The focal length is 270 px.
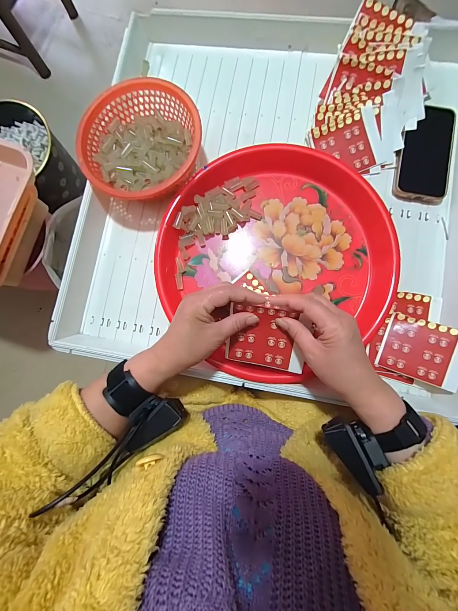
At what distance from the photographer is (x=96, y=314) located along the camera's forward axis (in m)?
0.423

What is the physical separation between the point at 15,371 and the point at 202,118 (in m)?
0.924

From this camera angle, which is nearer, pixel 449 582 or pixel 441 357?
pixel 449 582

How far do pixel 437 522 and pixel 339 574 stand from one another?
0.123m

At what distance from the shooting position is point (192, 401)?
38.2 cm

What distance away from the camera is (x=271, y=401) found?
0.410m

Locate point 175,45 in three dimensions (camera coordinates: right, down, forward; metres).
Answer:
(-0.096, -0.464, 0.475)

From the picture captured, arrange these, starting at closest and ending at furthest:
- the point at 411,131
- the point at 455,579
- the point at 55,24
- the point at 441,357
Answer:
the point at 455,579, the point at 441,357, the point at 411,131, the point at 55,24

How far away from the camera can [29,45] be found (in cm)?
89.2

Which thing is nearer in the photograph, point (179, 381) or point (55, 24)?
point (179, 381)

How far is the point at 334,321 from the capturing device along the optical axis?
0.265 meters

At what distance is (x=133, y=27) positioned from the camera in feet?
1.492

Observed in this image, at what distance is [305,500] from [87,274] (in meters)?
0.410

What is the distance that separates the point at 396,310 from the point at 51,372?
3.084 feet

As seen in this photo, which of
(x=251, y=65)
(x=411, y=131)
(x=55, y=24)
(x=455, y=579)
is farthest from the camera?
(x=55, y=24)

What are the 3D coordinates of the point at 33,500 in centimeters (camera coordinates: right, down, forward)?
(-16.1, 16.0, 21.9)

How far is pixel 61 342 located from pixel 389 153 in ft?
1.870

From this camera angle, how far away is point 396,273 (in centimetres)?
35.8

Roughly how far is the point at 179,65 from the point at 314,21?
23.8 cm

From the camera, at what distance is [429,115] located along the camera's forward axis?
1.333ft

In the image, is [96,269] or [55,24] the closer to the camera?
[96,269]

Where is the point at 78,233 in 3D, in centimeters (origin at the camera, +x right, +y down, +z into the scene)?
(-23.0, -10.9, 40.6)

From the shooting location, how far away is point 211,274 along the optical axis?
40.9 cm
